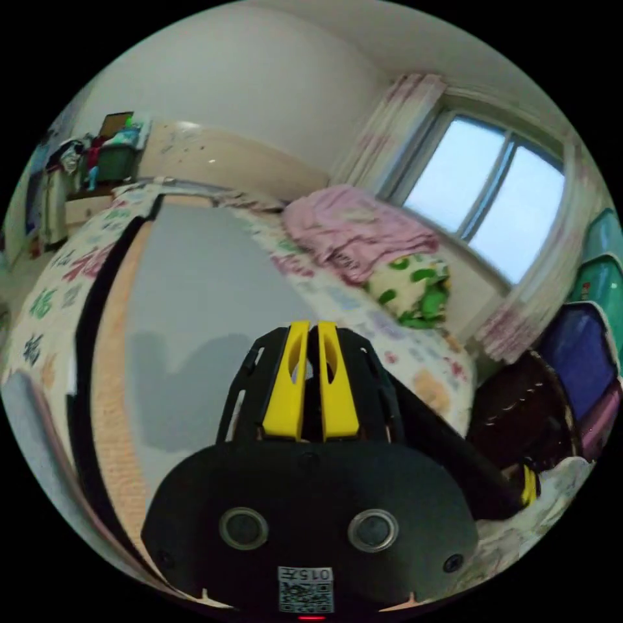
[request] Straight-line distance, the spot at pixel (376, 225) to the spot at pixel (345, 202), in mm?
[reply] 543 millimetres.
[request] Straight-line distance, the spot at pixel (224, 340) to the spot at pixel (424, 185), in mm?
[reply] 3087 millimetres.
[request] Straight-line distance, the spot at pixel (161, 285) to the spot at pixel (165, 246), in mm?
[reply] 328 millimetres.
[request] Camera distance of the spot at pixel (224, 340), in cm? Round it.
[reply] 46 centimetres.
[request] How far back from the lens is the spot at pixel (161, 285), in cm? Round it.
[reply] 48 centimetres.
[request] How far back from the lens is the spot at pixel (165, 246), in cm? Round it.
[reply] 64 centimetres.
